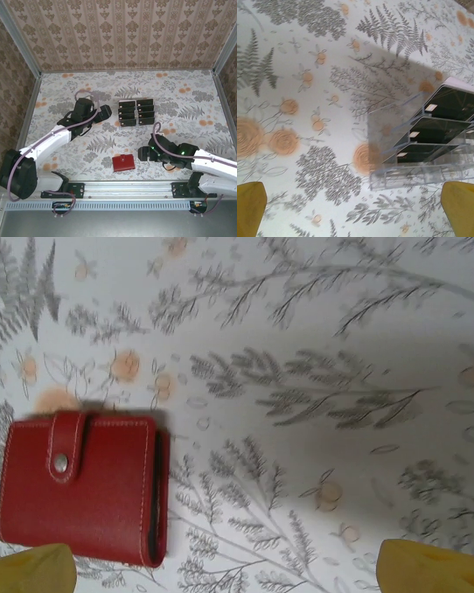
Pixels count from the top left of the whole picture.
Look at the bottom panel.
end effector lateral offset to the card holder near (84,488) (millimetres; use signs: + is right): -73
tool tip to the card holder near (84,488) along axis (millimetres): 81
